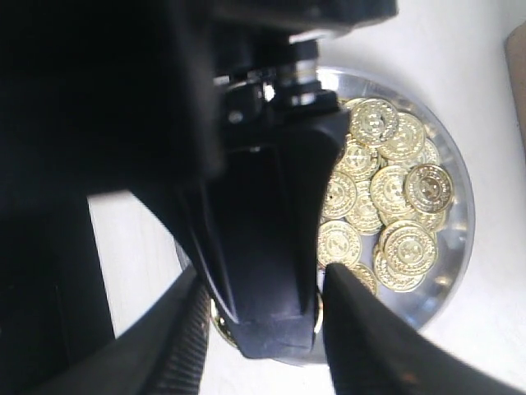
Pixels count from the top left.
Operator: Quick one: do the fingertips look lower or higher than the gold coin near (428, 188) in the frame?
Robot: lower
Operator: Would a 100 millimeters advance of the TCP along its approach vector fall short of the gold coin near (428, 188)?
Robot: yes
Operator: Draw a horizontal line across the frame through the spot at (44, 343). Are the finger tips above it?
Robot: yes
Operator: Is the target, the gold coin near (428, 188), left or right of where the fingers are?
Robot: right
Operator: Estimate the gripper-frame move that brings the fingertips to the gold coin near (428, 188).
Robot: 113 millimeters to the right / 27 millimeters down / 154 millimeters forward
